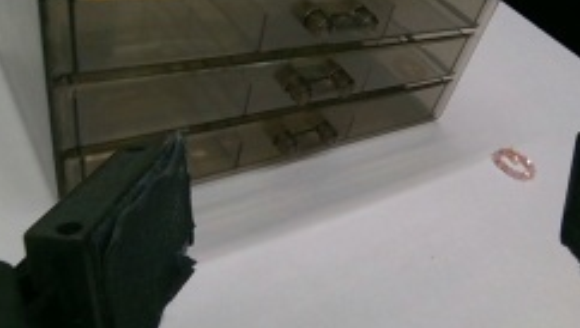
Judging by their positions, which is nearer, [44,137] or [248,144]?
[44,137]

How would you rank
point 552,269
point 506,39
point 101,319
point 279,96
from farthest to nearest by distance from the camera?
point 506,39 > point 552,269 > point 279,96 > point 101,319

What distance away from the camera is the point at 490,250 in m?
0.269

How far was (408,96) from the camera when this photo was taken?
305 mm

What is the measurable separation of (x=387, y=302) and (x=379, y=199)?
0.207 feet

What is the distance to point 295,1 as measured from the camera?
213 millimetres

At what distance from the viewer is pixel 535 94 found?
15.95 inches

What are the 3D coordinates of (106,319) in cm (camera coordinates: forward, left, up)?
(7.0, 2.3, -2.0)

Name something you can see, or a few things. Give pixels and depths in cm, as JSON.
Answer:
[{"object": "smoky drawer box", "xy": [255, 27], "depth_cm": 21.2}]

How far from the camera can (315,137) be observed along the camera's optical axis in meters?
0.283

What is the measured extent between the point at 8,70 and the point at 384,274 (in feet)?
0.684

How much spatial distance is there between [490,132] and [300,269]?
0.189 metres

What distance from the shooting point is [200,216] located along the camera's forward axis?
245 mm

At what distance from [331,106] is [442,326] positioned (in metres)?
0.122

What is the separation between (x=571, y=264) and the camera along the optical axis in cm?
27.4

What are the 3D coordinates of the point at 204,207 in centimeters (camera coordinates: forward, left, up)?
(24.9, 3.9, -2.0)

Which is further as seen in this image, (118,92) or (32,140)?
(32,140)

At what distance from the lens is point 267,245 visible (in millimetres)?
241
